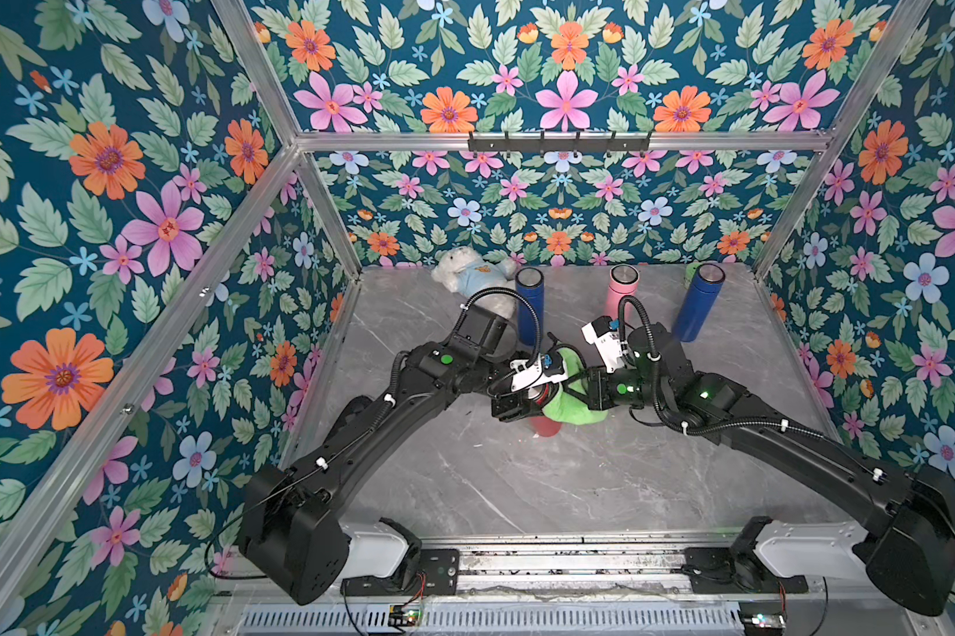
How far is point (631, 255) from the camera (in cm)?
124.0
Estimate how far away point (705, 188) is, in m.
1.07
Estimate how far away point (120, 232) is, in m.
0.58
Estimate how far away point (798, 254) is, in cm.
109.9
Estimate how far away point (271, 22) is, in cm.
78.0
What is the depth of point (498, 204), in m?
1.10
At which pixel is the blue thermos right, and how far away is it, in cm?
(698, 301), 96.5 cm
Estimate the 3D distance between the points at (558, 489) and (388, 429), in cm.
48.1
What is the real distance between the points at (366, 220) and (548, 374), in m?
0.75
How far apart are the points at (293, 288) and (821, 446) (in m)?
1.05
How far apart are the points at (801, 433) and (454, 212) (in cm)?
90.0
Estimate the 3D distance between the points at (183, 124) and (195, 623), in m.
0.82
